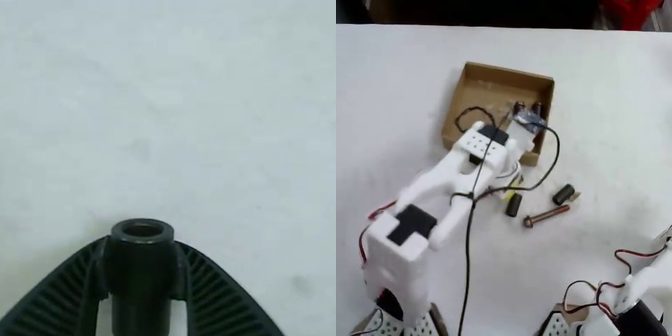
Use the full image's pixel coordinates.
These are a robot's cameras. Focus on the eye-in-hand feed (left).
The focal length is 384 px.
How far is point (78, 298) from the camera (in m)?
0.10
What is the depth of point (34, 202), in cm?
13.6
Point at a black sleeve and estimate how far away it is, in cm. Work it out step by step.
Position in the image: (139, 299)
Opposite edges: (103, 283), (175, 283)
Size in the image = 175 - 103 = 72 px
Real size ≈ 2.2 cm
Depth = focal length · real size / size in the image = 384 · 2.2 / 72 = 11.7 cm
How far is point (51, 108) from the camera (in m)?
0.13
